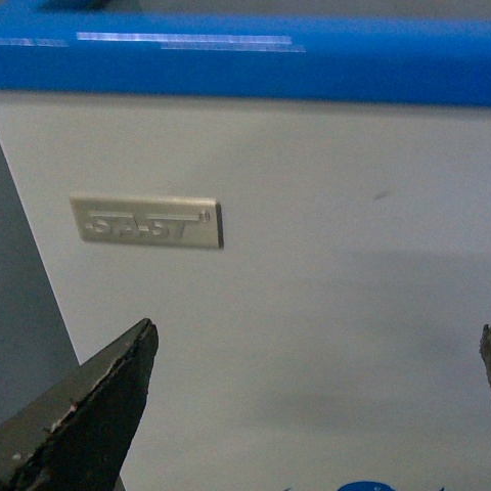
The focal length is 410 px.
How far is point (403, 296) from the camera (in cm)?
21.8
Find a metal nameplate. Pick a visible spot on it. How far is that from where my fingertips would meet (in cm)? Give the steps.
Where the fingertips would meet: pixel (317, 337), depth ≈ 10.2 cm
Metal nameplate: pixel (146, 221), depth ≈ 21.5 cm
Ahead = object depth - fingertip depth = 21.5 - 10.2 = 11.3 cm
Right of the fingertips ≈ -8.0 cm
Down from the fingertips ≈ -3.7 cm
Straight-line distance = √(ahead² + right² + down²) = √(11.3² + (-8.0)² + (-3.7)²) = 14.3 cm
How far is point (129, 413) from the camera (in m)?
0.086
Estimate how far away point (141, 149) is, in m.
0.194
